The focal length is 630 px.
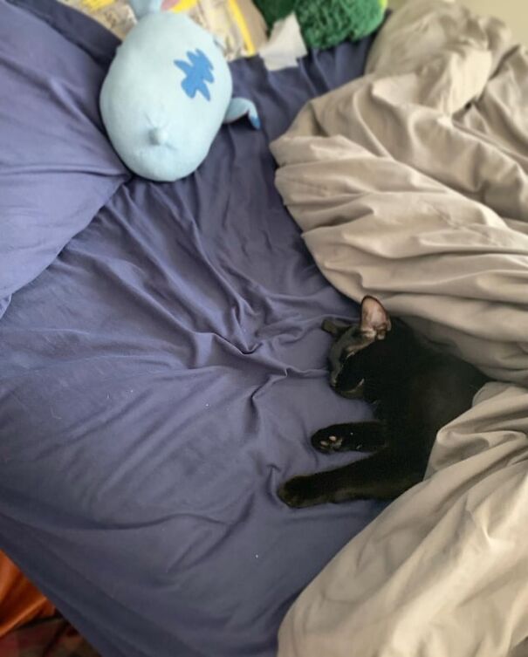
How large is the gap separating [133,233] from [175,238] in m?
0.08

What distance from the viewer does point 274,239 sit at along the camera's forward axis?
3.94ft

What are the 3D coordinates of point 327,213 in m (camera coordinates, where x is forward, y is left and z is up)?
(1.15, -0.12, 0.21)

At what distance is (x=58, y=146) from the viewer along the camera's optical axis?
1095mm

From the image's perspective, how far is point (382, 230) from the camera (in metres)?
1.08

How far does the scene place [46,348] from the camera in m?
0.93

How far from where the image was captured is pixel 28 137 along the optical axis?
105 cm

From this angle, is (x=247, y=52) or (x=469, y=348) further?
(x=247, y=52)

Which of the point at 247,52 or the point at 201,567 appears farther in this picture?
the point at 247,52

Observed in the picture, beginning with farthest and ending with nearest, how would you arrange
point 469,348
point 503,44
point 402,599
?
point 503,44
point 469,348
point 402,599

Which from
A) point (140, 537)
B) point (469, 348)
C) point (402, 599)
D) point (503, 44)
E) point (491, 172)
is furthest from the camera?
point (503, 44)

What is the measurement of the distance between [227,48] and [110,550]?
46.0 inches

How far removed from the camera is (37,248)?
3.31ft

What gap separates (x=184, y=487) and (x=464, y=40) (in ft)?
4.05

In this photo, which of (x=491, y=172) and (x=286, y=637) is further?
(x=491, y=172)

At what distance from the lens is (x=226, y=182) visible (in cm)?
128

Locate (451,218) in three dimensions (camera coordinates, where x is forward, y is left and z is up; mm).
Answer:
(1048, -310, 182)

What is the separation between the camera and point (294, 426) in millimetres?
913

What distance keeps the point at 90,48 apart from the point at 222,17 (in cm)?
38

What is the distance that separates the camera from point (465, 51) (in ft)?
4.58

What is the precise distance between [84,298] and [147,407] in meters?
0.25

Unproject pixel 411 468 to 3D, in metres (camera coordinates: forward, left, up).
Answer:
(0.86, -0.20, -0.19)

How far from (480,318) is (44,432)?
0.63m
